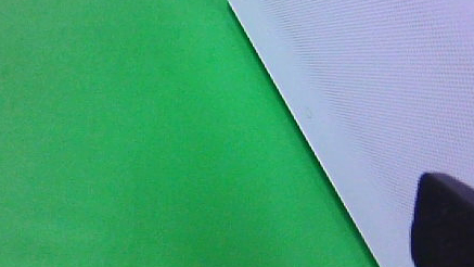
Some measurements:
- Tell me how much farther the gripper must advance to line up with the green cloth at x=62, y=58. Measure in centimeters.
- 37.2 cm
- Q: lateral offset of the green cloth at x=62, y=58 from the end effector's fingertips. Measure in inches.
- left 5.0 in
